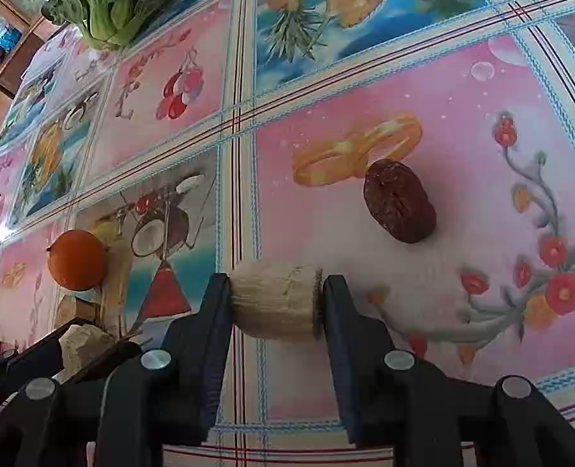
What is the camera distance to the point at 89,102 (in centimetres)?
30.8

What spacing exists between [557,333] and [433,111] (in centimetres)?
9.1

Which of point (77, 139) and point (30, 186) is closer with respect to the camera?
point (77, 139)

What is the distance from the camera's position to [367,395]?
0.252 feet

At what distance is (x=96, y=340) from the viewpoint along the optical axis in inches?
6.81

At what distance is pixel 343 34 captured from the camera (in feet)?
0.576

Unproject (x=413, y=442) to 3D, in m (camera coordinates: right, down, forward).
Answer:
(0.022, 0.037, 0.060)

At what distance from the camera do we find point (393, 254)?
4.96 inches

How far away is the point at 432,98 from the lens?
0.138m

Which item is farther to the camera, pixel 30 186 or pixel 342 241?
pixel 30 186

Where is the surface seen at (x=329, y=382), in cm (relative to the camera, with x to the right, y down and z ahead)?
(1.4, 4.9, 12.1)

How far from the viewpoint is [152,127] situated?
229 mm

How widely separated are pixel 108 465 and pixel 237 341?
91 mm

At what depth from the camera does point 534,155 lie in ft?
0.363

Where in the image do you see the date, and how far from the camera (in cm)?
(400, 199), 11.8 cm

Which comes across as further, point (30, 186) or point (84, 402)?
point (30, 186)

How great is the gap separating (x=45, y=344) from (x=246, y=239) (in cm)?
11.3
